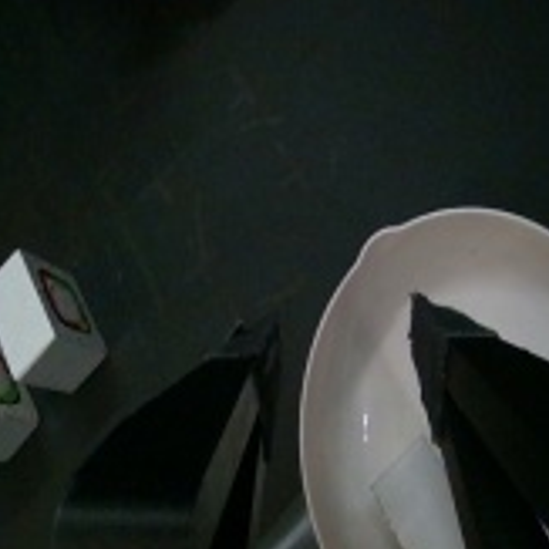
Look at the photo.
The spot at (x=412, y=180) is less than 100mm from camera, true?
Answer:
no
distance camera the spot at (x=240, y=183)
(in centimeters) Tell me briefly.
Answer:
The spot at (x=240, y=183) sits 24.1cm from the camera.
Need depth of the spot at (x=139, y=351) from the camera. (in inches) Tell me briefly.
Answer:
In this image, the depth of the spot at (x=139, y=351) is roughly 9.4in.
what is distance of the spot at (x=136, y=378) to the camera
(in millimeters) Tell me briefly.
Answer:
The estimated depth of the spot at (x=136, y=378) from the camera is 236mm.
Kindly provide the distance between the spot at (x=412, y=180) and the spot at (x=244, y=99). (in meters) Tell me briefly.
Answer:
Measured point to point, the spot at (x=412, y=180) and the spot at (x=244, y=99) are 0.085m apart.
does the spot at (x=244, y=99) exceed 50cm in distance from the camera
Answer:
no
